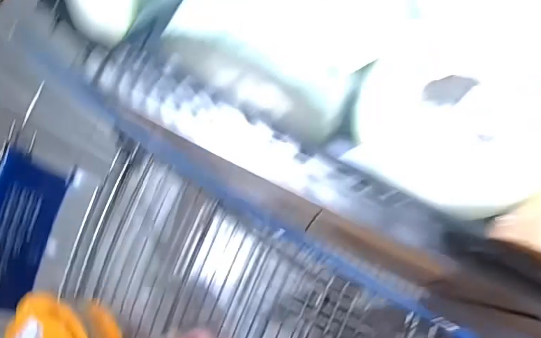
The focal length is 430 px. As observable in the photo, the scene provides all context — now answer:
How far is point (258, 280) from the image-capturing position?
0.776 metres

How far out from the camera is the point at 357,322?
2.370 feet

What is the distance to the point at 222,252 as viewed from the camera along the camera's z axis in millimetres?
776

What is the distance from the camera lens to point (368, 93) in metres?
0.352
